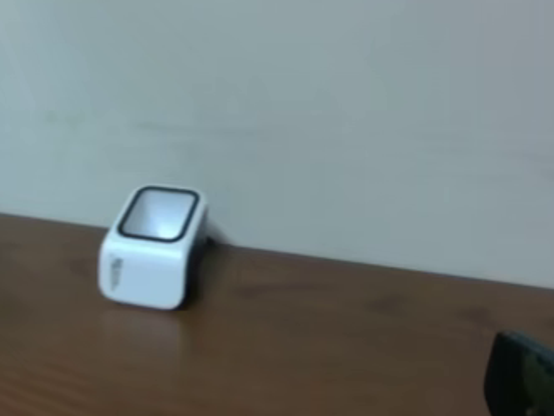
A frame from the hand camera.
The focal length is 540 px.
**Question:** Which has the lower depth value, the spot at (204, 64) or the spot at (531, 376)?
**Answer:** spot at (531, 376)

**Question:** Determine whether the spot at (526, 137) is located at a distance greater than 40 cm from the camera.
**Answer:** yes

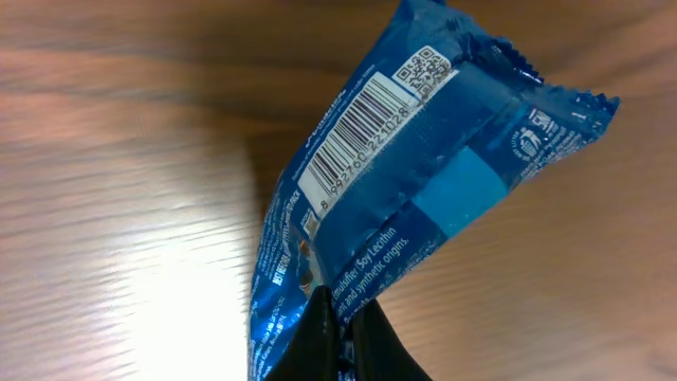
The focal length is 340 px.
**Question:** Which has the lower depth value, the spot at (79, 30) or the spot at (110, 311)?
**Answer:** spot at (79, 30)

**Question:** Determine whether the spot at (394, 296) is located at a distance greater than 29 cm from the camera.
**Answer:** no

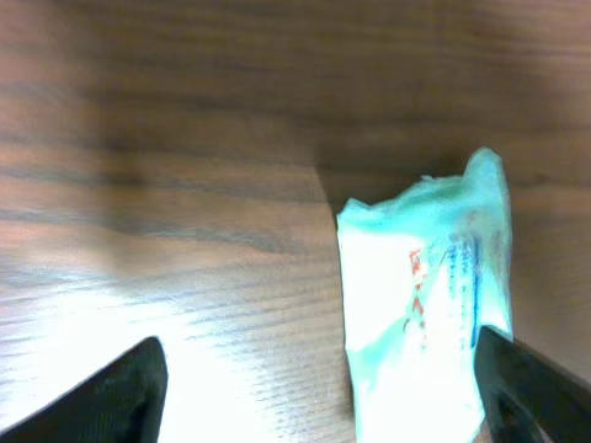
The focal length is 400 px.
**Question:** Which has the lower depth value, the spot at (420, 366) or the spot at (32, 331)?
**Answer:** spot at (32, 331)

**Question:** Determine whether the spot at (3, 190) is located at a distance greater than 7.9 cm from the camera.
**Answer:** yes

